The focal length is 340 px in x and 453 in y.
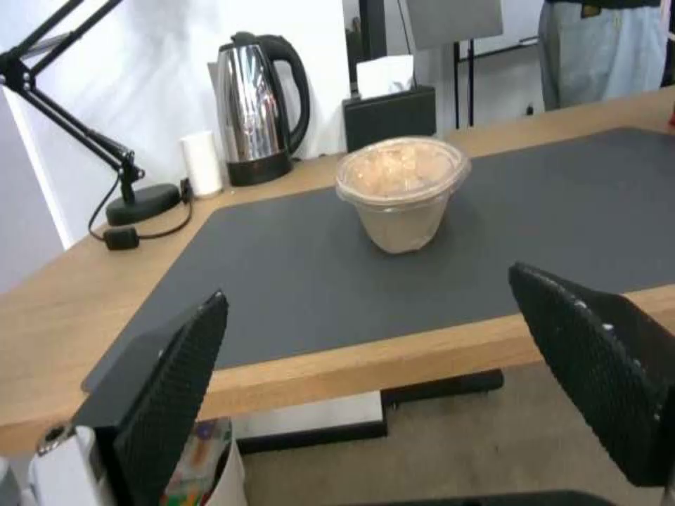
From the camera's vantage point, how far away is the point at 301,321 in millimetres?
298

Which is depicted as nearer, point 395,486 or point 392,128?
point 392,128

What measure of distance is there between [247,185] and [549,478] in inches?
43.50

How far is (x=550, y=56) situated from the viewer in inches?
47.20

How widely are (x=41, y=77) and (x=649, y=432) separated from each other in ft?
3.746

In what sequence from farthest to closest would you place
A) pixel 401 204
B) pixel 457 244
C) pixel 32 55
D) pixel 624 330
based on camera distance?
pixel 32 55 > pixel 457 244 > pixel 401 204 > pixel 624 330

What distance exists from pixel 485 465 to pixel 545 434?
0.810 ft

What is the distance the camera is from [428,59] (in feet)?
9.597

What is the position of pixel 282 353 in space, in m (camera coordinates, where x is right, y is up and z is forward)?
(-0.042, -0.057, 0.269)

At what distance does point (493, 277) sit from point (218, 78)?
631mm

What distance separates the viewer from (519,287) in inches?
4.64

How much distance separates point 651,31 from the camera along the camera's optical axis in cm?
105.3

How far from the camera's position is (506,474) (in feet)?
3.547

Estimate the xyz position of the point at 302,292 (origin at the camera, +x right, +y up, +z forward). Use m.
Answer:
(-0.033, -0.027, 0.339)

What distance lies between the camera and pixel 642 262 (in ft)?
0.928

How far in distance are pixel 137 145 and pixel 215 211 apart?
1.350 ft

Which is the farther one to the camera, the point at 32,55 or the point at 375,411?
the point at 375,411

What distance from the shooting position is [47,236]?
0.903 m

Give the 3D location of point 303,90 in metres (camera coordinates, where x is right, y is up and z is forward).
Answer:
(-0.074, 0.276, 0.761)

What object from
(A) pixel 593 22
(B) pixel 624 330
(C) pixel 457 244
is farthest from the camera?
(A) pixel 593 22

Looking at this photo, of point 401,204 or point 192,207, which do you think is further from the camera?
point 192,207

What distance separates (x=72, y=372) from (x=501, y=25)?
185.5 cm

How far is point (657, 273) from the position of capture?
267mm
